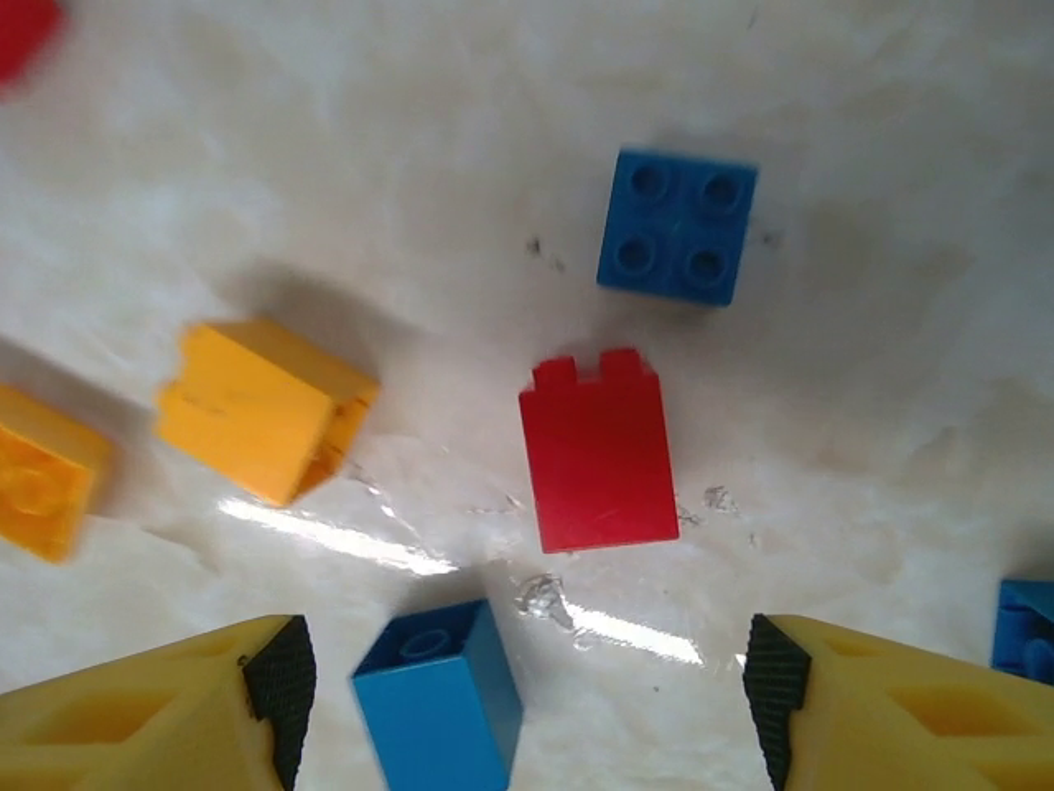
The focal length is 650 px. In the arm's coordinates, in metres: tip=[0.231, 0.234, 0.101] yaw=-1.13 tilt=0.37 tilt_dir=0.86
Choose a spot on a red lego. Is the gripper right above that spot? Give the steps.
Red lego: pixel (596, 450)
Spot straight below the gripper: (567, 529)
Error right in the picture ≈ 0.008 m
Error up in the picture ≈ 0.019 m
Picture right, in the arm's axes = (cos(yaw), sin(yaw)) = (cos(-1.13), sin(-1.13)) = (0.427, -0.904)
Picture up, in the arm's axes = (-sin(yaw), cos(yaw)) = (0.904, 0.427)
Move = error right × picture right + error up × picture up = 0.008 × (0.427, -0.904) + 0.019 × (0.904, 0.427) = (0.021, 0.001) m
New position = tip + move = (0.231, 0.234) + (0.021, 0.001) = (0.252, 0.235) m
Distance to move = √(0.021² + 0.001²) = 0.021 m
Lined up (within 0.02 m)? 0.021 ≥ 0.02, so no
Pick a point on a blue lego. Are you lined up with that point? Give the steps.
Blue lego: pixel (437, 717)
Spot straight below the gripper: (567, 529)
Error right in the picture ≈ -0.032 m
Error up in the picture ≈ -0.050 m
Picture right, in the arm's axes = (cos(yaw), sin(yaw)) = (cos(-1.13), sin(-1.13)) = (0.427, -0.904)
Picture up, in the arm's axes = (-sin(yaw), cos(yaw)) = (0.904, 0.427)
Move = error right × picture right + error up × picture up = -0.032 × (0.427, -0.904) + (-0.050) × (0.904, 0.427) = (-0.059, 0.008) m
New position = tip + move = (0.231, 0.234) + (-0.059, 0.008) = (0.172, 0.242) m
Distance to move = √((-0.059)² + 0.008²) = 0.060 m
Lined up (within 0.02 m)? 0.060 ≥ 0.02, so no
